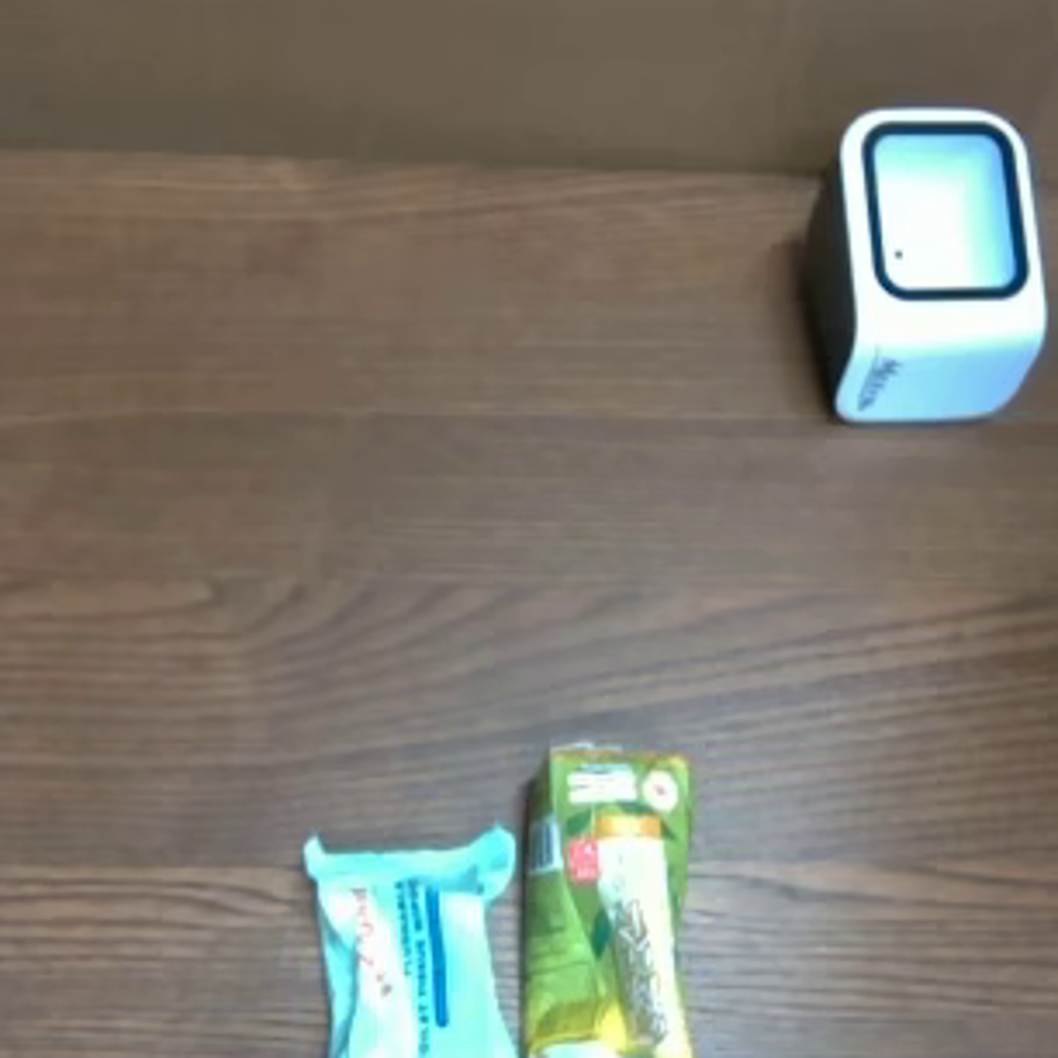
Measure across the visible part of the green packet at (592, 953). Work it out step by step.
Actual size ≈ 5.2 cm
Endpoints: (528, 955), (677, 952)
Size in the image = √((677 - 528)² + (955 - 952)²) = 149 px
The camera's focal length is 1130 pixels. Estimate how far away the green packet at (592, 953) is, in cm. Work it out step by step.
Depth = focal length × actual size / size in the image = 1130 × 5.2 / 149 = 39.4 cm
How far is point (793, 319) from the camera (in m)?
0.56
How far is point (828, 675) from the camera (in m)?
0.48
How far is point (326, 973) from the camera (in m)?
0.41
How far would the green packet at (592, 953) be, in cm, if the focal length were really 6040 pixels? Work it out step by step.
Depth = focal length × actual size / size in the image = 6040 × 5.2 / 149 = 210.8 cm
